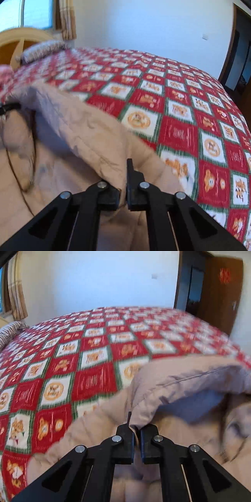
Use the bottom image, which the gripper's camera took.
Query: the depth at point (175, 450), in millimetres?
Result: 56 millimetres
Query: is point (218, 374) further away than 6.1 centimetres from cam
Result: yes
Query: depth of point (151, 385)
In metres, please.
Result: 0.095 metres
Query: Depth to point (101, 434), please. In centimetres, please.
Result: 13.2 centimetres
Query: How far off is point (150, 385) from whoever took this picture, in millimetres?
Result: 96 millimetres
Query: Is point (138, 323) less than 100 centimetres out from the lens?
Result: yes
